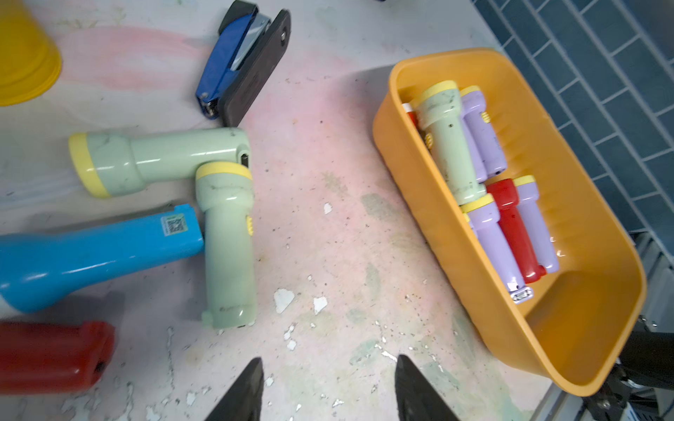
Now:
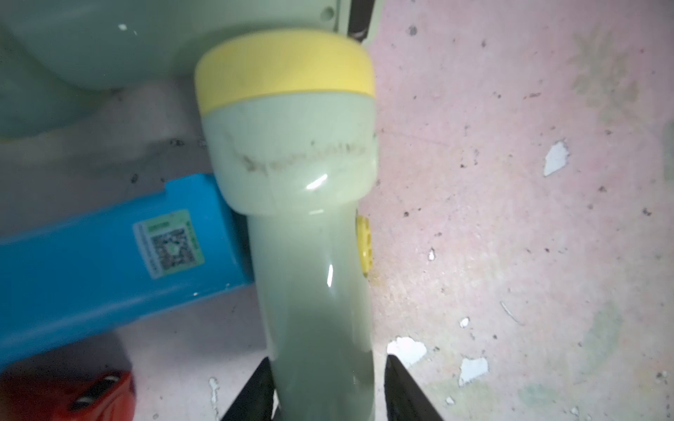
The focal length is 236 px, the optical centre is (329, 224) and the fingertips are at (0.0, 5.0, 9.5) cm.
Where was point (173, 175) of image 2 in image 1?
[177, 204]
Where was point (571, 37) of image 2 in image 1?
[320, 173]
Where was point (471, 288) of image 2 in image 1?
[308, 260]
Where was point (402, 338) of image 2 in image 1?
[280, 289]
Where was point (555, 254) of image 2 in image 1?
[340, 243]
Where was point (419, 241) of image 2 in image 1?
[281, 241]
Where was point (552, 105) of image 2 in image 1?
[320, 191]
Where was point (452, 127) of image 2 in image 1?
[286, 198]
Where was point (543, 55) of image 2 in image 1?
[312, 177]
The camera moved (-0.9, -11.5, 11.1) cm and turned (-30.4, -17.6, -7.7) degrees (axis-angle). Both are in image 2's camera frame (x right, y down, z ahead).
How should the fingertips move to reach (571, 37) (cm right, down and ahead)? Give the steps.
Match in image 1: (320, 173)
Lens distortion: small
Corrected for the turn = (320, 173) rotated by (30.4, 17.6, 7.7) degrees = (427, 4)
Parallax in x = 427 - 571 = -144 px
Pixels from centre = 427 - 329 = 98 px
Depth = (focal length * move right - pixels from centre * move ahead) / parallax = (236 * (-0.9) - 98 * 11.1) / (-144) = (-212.4 - 1087.8) / (-144) = -1300.2 / (-144) = 9.0 cm
Right of the camera ≈ 9.2 cm
Down from the camera ≈ -6.7 cm
From the fingertips = (right, down, depth) - fingertips = (9.2, -6.7, 9.0) - (0.0, 5.0, 9.5) = (9.2, -11.7, -0.5) cm
Between the fingers? no
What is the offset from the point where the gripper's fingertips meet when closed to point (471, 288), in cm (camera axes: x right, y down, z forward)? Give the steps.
Match in image 1: (308, 260)
Lens distortion: small
Corrected for the turn = (308, 260) rotated by (30.4, 17.6, 7.7) degrees = (388, 131)
Parallax in y = 131 - 288 = -157 px
Pixels from centre = 131 - 224 = -93 px
Depth = (focal length * move down - pixels from centre * move ahead) / parallax = (236 * (-11.5) - (-93) * 11.1) / (-157) = (-2714 - (-1032.3)) / (-157) = -1681.7 / (-157) = 10.7 cm
Right of the camera ≈ 6.4 cm
Down from the camera ≈ 2.7 cm
From the fingertips = (right, down, depth) - fingertips = (6.4, 2.7, 10.7) - (0.0, 5.0, 9.5) = (6.4, -2.3, 1.2) cm
Between the fingers? no
